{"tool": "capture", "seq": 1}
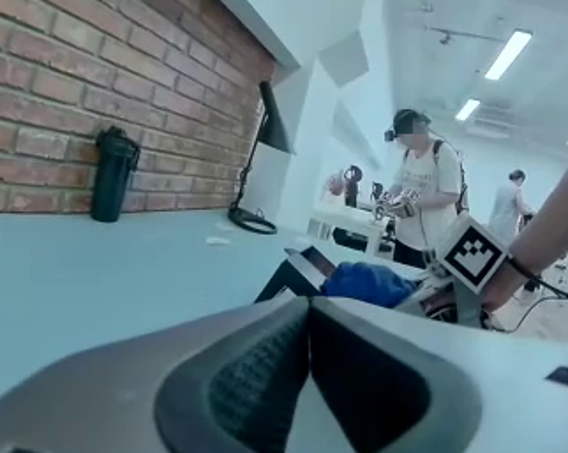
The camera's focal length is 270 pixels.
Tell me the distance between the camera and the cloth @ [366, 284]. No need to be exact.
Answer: The cloth @ [366, 284] sits about 13 in away.
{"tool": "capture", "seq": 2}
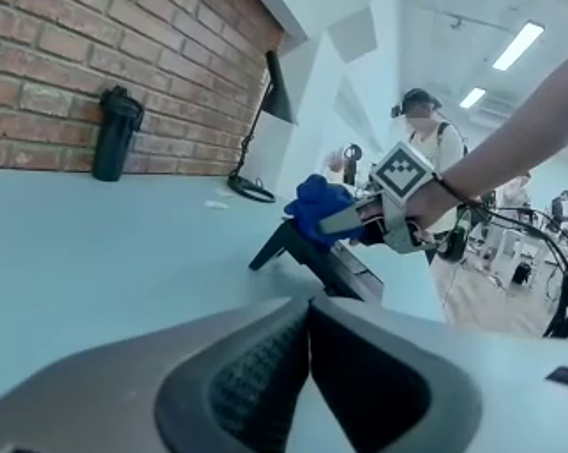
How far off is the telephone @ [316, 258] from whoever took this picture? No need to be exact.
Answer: Depth: 16 in.
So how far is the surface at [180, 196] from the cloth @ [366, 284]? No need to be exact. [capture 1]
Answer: Looks like 28 in.
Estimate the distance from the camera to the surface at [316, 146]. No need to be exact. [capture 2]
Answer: Estimated at 51 in.
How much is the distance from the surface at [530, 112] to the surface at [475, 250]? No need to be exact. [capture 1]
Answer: Approximately 218 in.
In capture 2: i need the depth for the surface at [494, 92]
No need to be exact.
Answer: 136 in from the camera.
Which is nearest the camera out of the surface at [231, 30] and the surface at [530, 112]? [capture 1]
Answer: It's the surface at [231, 30].
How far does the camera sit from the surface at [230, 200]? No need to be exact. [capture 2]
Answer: The camera is 31 in from the surface at [230, 200].
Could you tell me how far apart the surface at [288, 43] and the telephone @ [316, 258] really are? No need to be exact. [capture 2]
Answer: Estimated: 39 in.
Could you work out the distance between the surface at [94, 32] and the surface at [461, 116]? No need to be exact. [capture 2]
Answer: Somewhere around 223 in.
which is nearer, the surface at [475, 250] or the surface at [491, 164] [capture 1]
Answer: It's the surface at [475, 250].
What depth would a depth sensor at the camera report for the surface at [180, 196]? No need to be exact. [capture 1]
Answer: Close to 33 in.
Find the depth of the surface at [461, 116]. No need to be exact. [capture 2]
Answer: Roughly 165 in.
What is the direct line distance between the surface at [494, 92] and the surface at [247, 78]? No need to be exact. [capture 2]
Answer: It's about 194 in.
